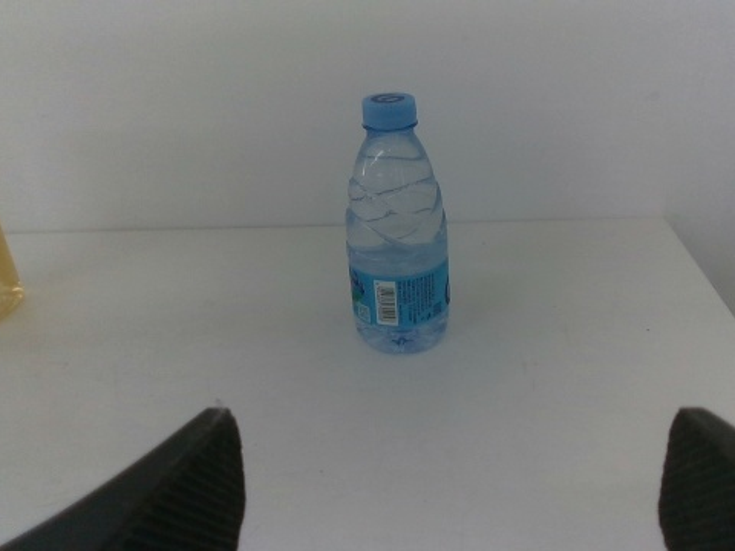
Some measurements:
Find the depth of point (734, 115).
591 millimetres

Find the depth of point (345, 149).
636 millimetres

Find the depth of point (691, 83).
580 millimetres

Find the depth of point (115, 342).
502 millimetres

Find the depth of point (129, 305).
549 millimetres

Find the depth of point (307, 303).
536 millimetres

